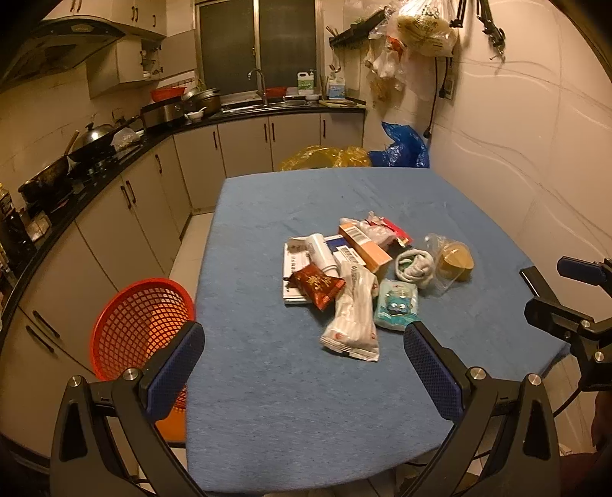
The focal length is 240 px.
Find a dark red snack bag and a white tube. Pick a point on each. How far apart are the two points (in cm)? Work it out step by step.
Dark red snack bag: pixel (318, 285), depth ≈ 29.4 cm
White tube: pixel (323, 254), depth ≈ 34.6 cm
Difference across the image ≈ 4.0 cm
Depth difference = 34.6 - 29.4 = 5.2 cm
Distance = sqrt(difference across the image^2 + depth difference^2) = sqrt(4.0^2 + 5.2^2) = 6.6 cm
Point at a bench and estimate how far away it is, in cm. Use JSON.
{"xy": [291, 401], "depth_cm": 22.2}
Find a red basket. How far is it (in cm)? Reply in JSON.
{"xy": [142, 325], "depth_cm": 36.6}
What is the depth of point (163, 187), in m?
1.30
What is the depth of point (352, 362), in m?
0.26
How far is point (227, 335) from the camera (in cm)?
28.4
